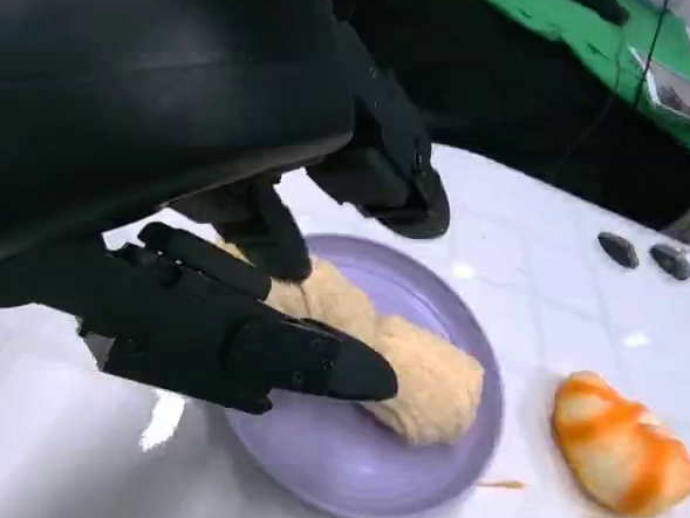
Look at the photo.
Tell me the distance from the camera to point x=677, y=72.
Answer:
814 mm
From this vantage point, how far off is point x=449, y=6?
Answer:
701 mm
Where along the depth axis is point x=630, y=231, counting from the camera?
Answer:
583 mm
Depth to point x=43, y=343, please.
Answer:
263 mm
Estimate depth: point x=81, y=374.
Answer:
259 mm
what's the gap in depth from point x=15, y=394 to point x=558, y=325
Answer:
175 mm
how far between point x=15, y=394 and point x=43, y=343
Answer:
30 mm
